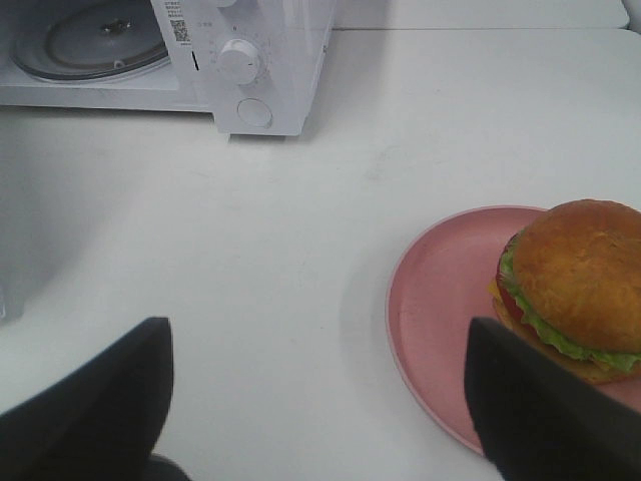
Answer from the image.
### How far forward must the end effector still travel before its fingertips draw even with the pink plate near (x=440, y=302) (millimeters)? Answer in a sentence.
Projected onto the approach axis, the distance from the fingertips to the pink plate near (x=440, y=302) comes to 236 millimeters.

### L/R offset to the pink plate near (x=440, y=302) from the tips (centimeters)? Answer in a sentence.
The arm's lateral step to align the jaws with the pink plate near (x=440, y=302) is 9.7 centimeters right.

